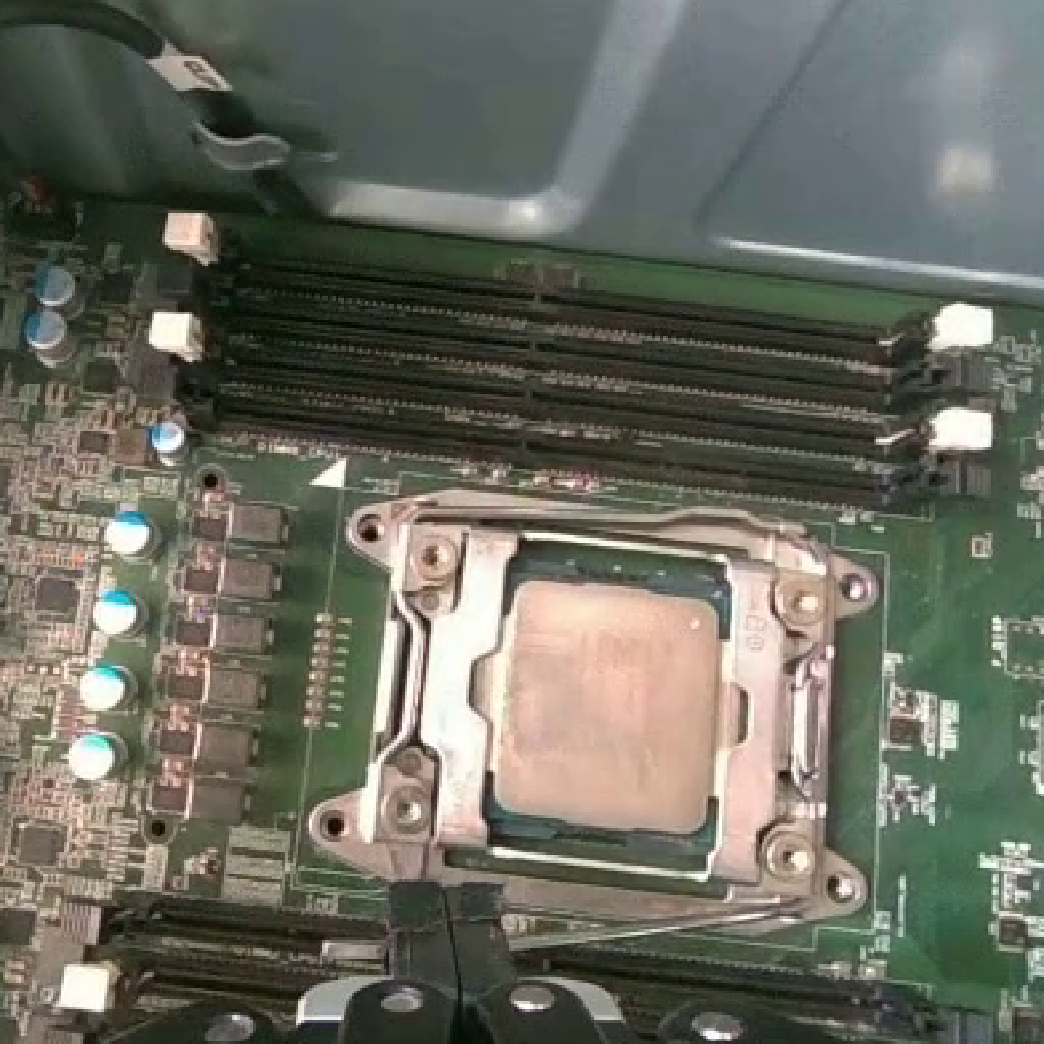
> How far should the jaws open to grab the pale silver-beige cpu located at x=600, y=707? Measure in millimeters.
39 mm
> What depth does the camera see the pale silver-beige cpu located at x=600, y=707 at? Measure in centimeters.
19.1 cm
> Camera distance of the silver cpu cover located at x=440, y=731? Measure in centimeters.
19.1 cm
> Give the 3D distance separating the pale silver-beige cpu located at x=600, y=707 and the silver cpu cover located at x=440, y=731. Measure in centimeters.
2.9 cm
